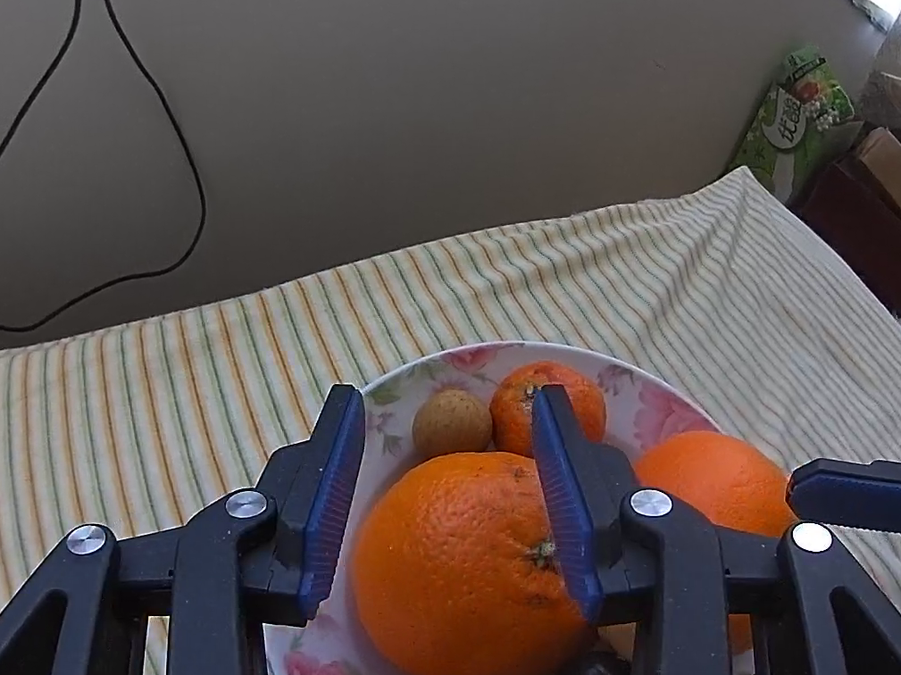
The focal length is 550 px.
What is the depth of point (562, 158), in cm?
57.4
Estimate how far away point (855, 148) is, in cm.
64.5
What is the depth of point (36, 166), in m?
0.299
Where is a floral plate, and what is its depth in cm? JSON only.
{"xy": [327, 666], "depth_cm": 11.6}
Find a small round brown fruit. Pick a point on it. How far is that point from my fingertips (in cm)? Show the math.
Where the fingertips would meet: at (446, 400), depth ≈ 13.1 cm
Small round brown fruit: at (451, 424), depth ≈ 16.8 cm
Forward = object depth − fingertip depth = 16.8 − 13.1 = 3.7 cm
Right of the fingertips ≈ 0.1 cm
Down from the fingertips ≈ 1.8 cm
Straight-line distance = √(forward² + right² + down²) = √(3.7² + 0.1² + 1.8²) = 4.1 cm
